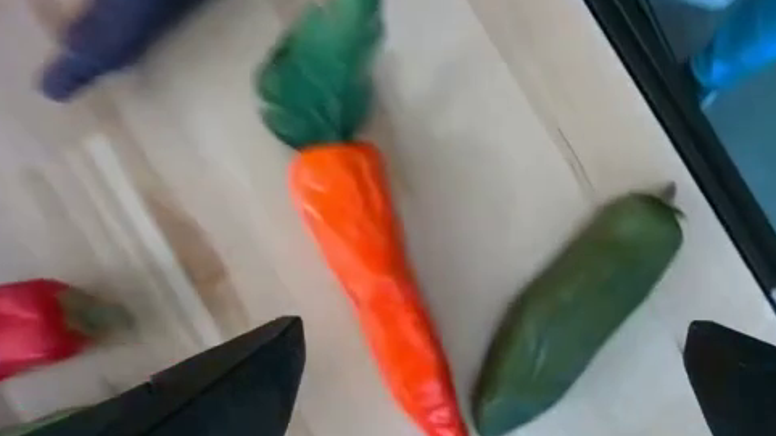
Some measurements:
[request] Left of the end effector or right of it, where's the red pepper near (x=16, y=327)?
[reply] Pretty sure it's left.
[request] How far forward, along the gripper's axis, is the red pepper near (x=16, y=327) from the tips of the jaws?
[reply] About 7.8 centimetres.
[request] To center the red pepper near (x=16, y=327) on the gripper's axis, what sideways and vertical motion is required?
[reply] Move the gripper 17.9 centimetres to the left and 3.8 centimetres down.
